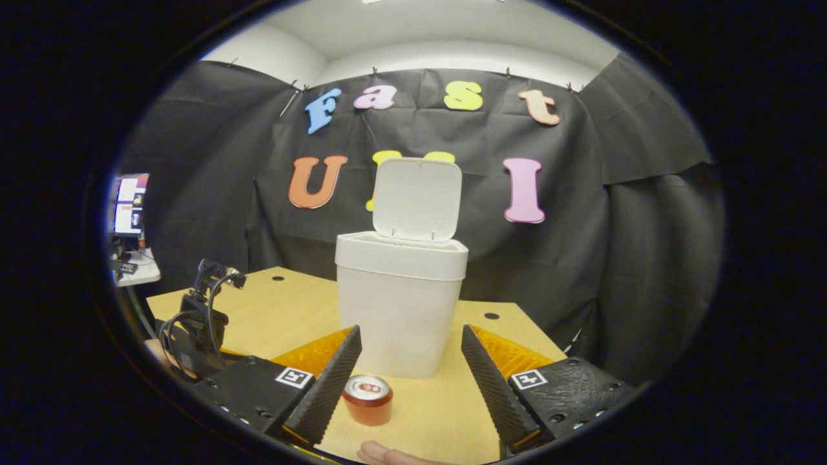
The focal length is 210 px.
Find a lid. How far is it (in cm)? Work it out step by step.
Location: (417, 192)
Edge pixels: (374, 194), (459, 203)
Size in pixels = √((459 - 374)² + (203 - 194)²) = 85 px
Physical size ≈ 19.4 cm
Distance = focal length · physical size / size in pixels = 210 · 19.4 / 85 = 47.9 cm
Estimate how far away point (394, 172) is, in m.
0.440
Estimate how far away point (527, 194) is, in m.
0.695
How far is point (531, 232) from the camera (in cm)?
70.8
